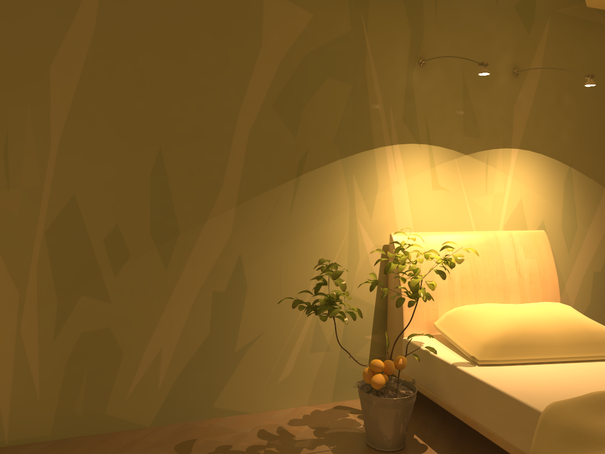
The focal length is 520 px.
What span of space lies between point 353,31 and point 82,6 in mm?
1257

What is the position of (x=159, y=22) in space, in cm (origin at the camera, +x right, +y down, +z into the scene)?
(-63, -90, 232)

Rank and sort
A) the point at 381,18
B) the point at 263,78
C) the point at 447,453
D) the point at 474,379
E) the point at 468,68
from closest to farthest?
the point at 474,379 < the point at 447,453 < the point at 263,78 < the point at 381,18 < the point at 468,68

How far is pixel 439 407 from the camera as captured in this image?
2706mm

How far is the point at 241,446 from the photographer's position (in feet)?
7.46

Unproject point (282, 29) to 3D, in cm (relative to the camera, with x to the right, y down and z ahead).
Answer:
(-10, -94, 250)

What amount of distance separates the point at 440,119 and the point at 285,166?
92 cm

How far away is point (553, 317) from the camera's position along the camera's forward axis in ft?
7.92

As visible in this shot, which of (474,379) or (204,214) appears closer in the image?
(474,379)

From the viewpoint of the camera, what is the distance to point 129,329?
7.79 ft

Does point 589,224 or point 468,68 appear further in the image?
point 589,224

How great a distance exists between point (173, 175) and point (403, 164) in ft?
3.93

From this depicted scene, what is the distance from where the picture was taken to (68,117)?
222 centimetres

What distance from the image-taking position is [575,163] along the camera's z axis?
318 centimetres

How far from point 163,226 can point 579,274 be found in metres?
2.54

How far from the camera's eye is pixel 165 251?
2.40 metres

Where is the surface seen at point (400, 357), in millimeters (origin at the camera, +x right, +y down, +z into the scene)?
(428, 569, 2278)

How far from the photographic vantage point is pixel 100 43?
2.24 meters

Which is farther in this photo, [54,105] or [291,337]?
[291,337]

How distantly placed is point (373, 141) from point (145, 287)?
4.39 ft

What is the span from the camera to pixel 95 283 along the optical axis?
7.58ft

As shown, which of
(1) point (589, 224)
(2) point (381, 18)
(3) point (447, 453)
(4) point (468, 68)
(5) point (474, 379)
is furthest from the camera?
(1) point (589, 224)

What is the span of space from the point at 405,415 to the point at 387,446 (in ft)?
0.52
